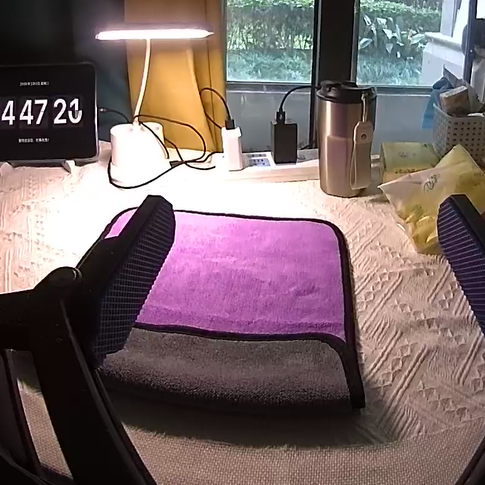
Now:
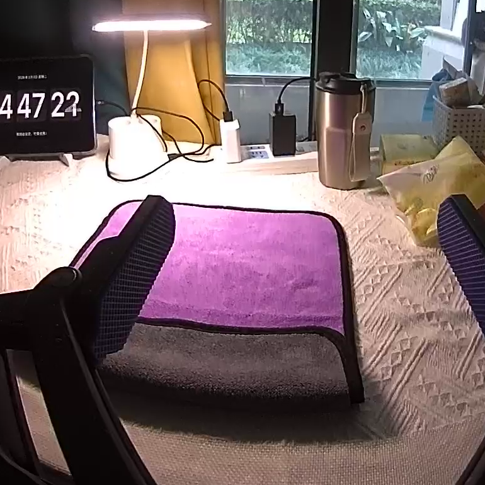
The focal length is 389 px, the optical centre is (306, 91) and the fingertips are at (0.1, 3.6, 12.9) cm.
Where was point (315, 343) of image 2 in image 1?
[316, 349]
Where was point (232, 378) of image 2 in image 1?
[235, 384]
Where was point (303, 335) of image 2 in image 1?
[304, 341]
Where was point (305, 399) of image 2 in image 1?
[306, 404]
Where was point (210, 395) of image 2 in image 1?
[212, 401]
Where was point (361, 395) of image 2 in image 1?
[362, 400]
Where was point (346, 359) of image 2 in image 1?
[347, 365]
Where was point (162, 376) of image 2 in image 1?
[165, 382]
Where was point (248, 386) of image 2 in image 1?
[251, 392]
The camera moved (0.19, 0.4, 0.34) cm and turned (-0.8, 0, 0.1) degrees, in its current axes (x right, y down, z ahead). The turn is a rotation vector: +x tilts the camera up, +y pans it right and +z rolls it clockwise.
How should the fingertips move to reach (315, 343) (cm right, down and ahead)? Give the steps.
In image 1: (316, 349)
Lens distortion: too large to triangulate
Depth ≈ 27.1 cm
Right of the camera ≈ 0.8 cm
Down from the camera ≈ 20.7 cm
From the fingertips = (right, down, depth) - fingertips = (0.8, 20.7, 27.1) - (0.1, 3.6, 12.9) = (0.7, 17.1, 14.2) cm
Is that point where the fingertips would close? no
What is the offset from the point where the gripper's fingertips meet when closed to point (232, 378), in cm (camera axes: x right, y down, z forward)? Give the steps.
In image 1: (235, 384)
Lens distortion: too large to triangulate
Depth ≈ 22.3 cm
Right of the camera ≈ -5.3 cm
Down from the camera ≈ 20.9 cm
From the fingertips = (right, down, depth) - fingertips = (-5.3, 20.9, 22.3) - (0.1, 3.6, 12.9) = (-5.4, 17.3, 9.4) cm
Is that point where the fingertips would close? no
